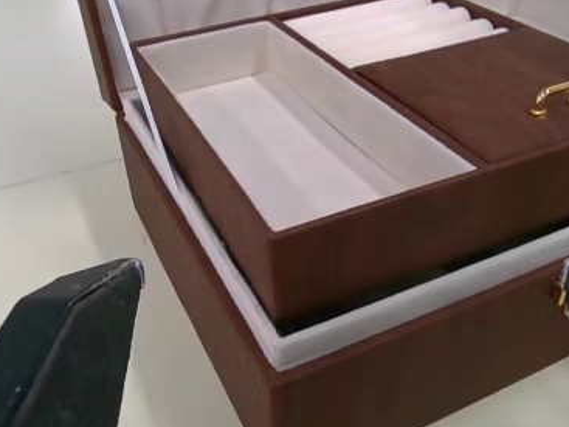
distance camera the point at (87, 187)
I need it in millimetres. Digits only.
321
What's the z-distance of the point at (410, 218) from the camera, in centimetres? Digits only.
15.1
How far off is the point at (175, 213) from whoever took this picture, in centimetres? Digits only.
20.4
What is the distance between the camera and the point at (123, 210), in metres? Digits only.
0.302
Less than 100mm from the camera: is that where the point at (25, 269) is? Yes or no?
No
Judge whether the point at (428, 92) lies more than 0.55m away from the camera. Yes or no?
No
